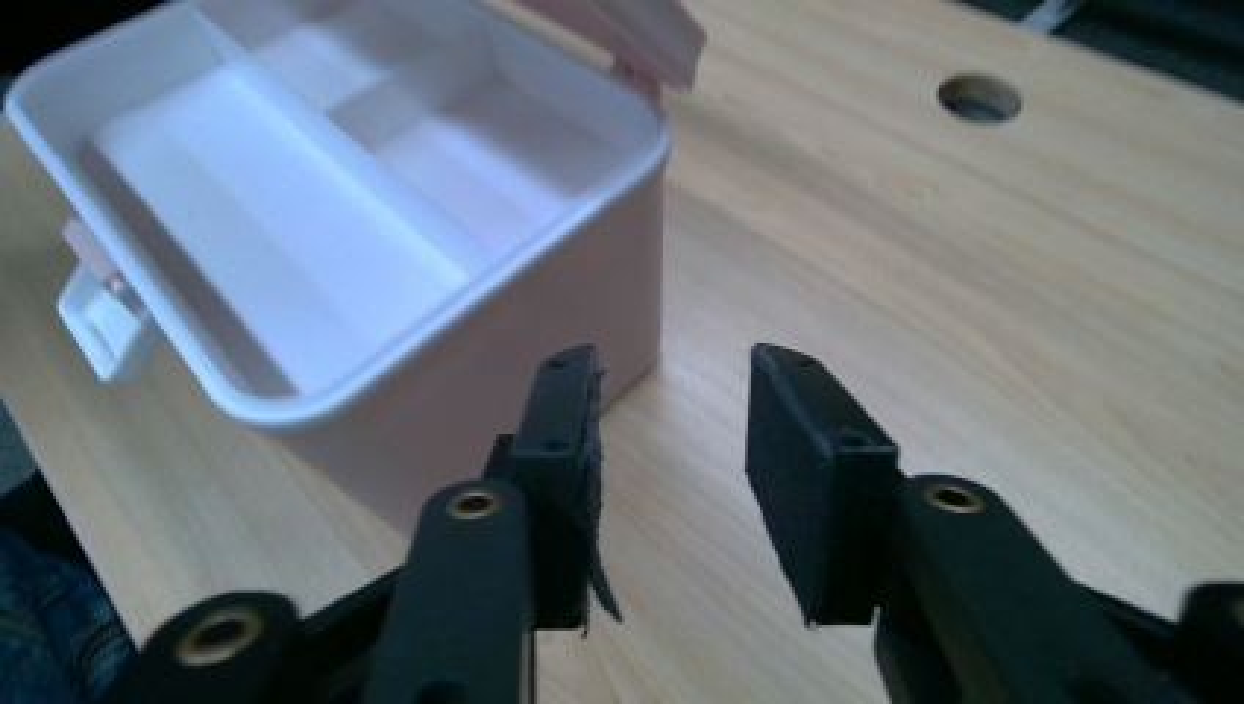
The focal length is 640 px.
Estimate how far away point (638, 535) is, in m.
0.266
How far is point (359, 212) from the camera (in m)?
0.226
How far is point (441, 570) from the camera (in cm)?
5.9
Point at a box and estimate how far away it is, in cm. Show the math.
Location: (356, 174)
Opposite edges: (83, 264), (658, 264)
Size in pixels = 658 - 83 = 575 px
Physical size ≈ 18.5 cm
Depth = focal length × physical size / size in pixels = 640 × 18.5 / 575 = 20.6 cm
